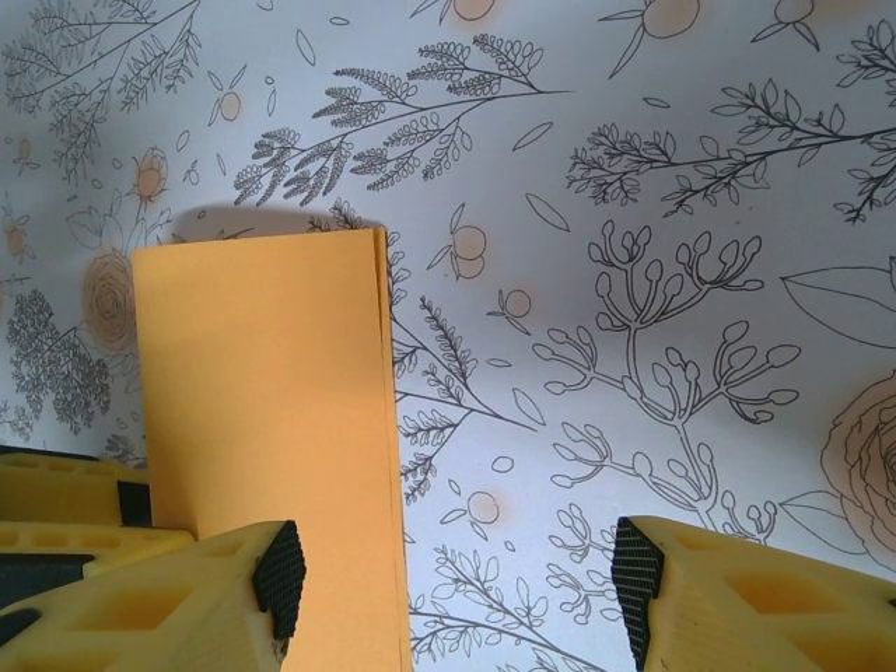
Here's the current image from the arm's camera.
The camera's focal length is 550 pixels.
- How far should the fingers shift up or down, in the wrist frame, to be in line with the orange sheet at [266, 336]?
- 0.2 cm up.
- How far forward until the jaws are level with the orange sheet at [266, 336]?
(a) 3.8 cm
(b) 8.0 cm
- b
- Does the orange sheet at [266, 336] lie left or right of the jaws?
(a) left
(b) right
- a
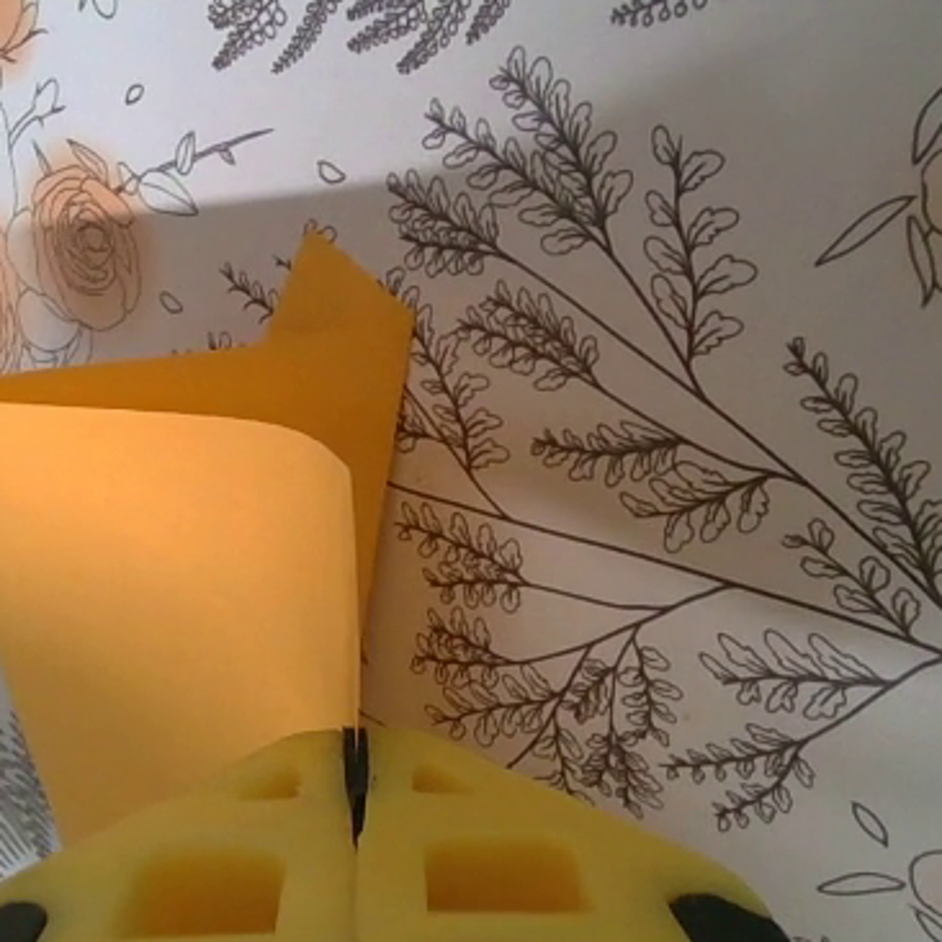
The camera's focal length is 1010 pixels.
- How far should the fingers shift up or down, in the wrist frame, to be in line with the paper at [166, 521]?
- 0.8 cm up.
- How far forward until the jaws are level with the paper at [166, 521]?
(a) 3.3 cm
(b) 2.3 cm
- a
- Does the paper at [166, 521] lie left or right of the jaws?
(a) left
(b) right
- a
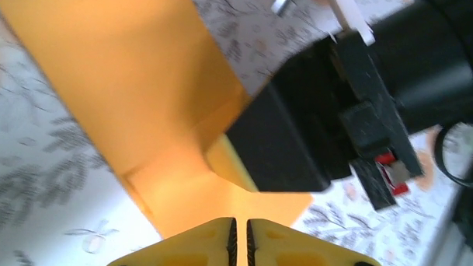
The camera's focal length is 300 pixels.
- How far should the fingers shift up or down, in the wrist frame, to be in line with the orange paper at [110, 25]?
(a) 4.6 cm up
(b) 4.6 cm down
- a
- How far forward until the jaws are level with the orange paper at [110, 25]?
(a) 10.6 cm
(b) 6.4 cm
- a
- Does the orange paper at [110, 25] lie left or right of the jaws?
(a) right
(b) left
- b
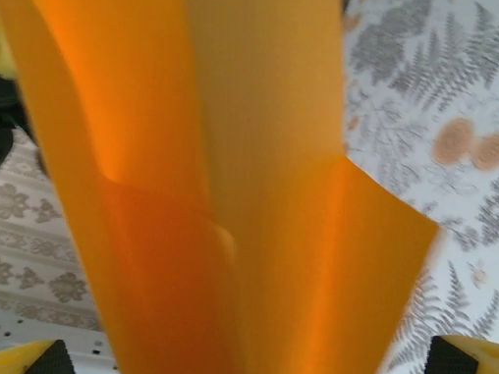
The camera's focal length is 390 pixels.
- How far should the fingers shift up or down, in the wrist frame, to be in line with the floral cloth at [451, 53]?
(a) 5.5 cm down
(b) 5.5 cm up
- b
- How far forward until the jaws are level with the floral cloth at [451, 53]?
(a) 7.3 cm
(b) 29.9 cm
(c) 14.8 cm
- b
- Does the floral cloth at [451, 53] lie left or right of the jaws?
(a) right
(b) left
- a
